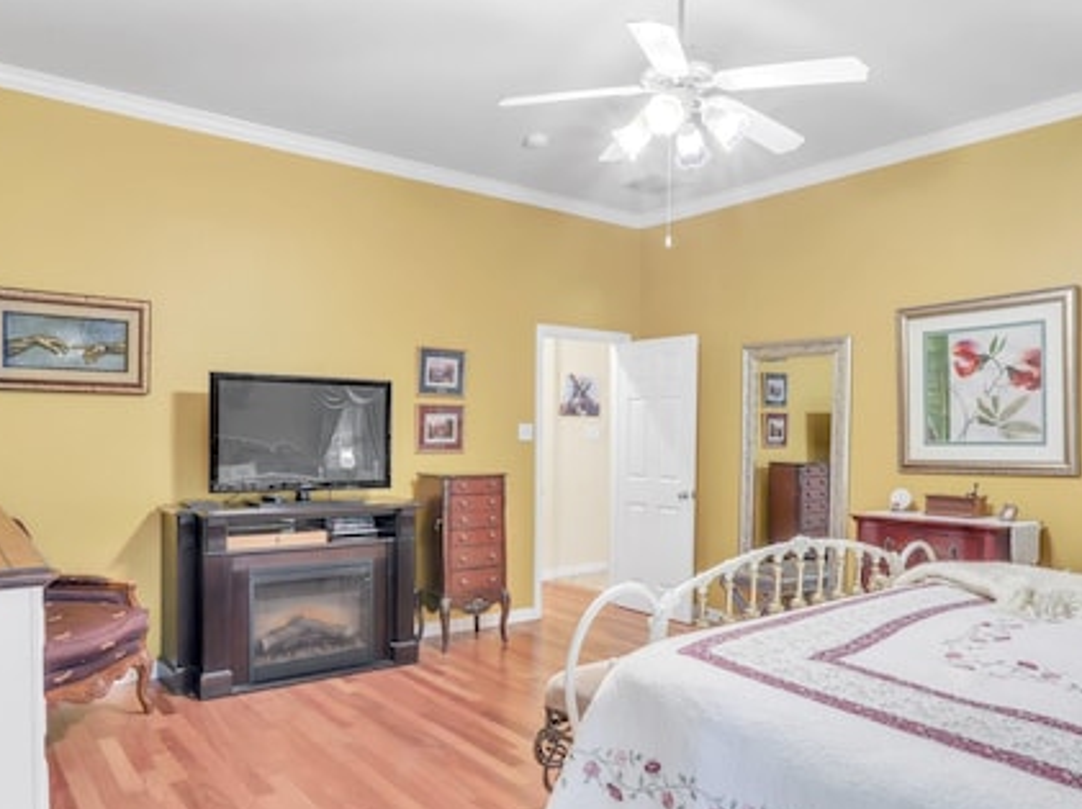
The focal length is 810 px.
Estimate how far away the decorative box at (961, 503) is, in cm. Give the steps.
Edge pixels: (924, 505), (989, 505)
Actual size ≈ 32.3 cm
Apparent size = 989 − 924 = 65 px
Depth = focal length × actual size ÷ apparent size = 810 × 32.3 ÷ 65 = 402.5 cm
